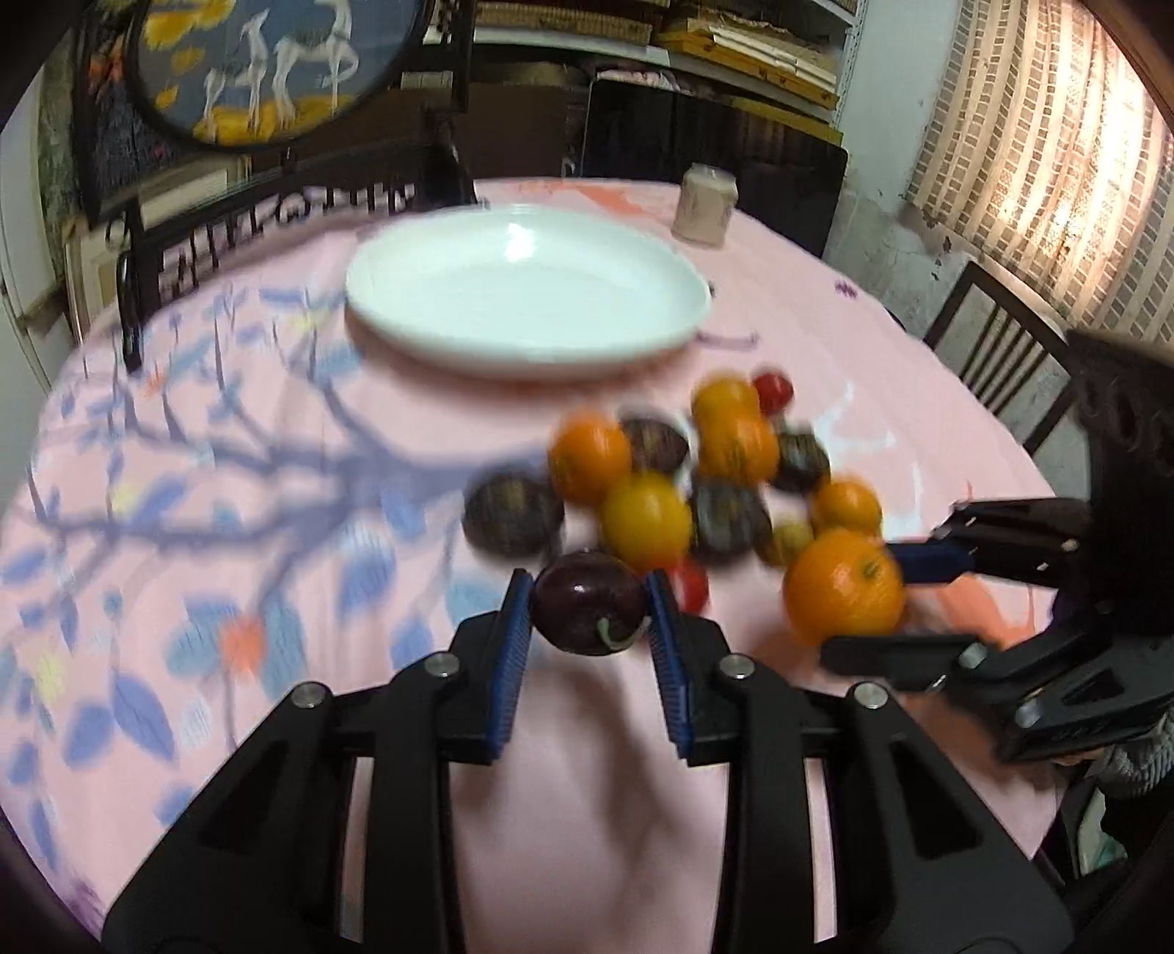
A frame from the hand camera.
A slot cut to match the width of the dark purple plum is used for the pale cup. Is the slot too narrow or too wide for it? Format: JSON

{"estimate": "too narrow"}

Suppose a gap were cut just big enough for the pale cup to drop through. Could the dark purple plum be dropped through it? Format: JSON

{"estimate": "yes"}

